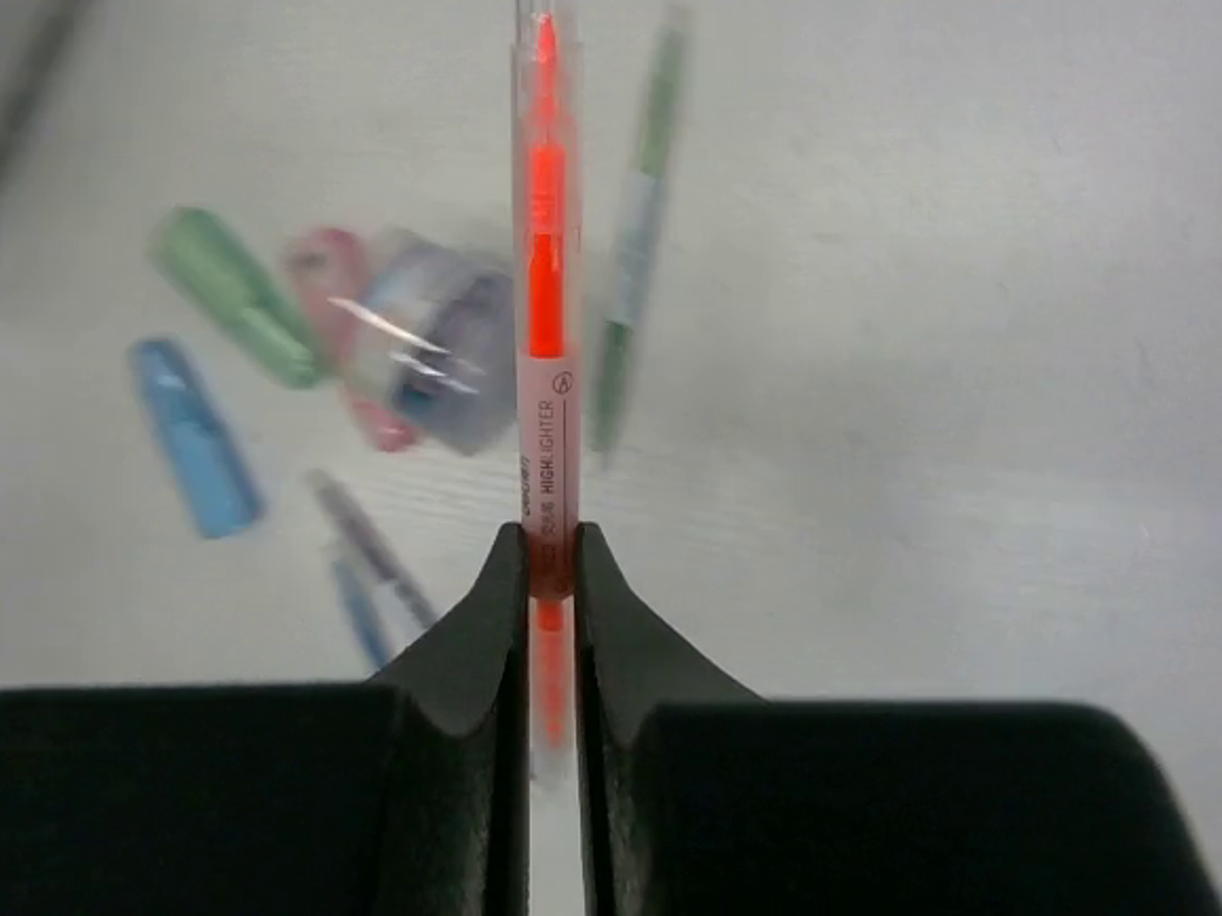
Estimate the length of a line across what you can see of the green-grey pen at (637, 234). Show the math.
Physical span ≈ 14.7 cm
Endpoints: (601, 452), (675, 6)
Span in pixels = √((675 - 601)² + (452 - 6)²) = 452 px
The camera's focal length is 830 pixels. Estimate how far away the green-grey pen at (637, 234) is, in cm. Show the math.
Depth = focal length × physical span / span in pixels = 830 × 14.7 / 452 = 27.0 cm
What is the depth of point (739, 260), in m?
0.267
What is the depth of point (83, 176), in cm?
33.9
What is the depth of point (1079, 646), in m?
0.253
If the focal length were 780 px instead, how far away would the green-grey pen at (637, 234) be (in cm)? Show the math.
Depth = focal length × physical span / span in pixels = 780 × 14.7 / 452 = 25.4 cm
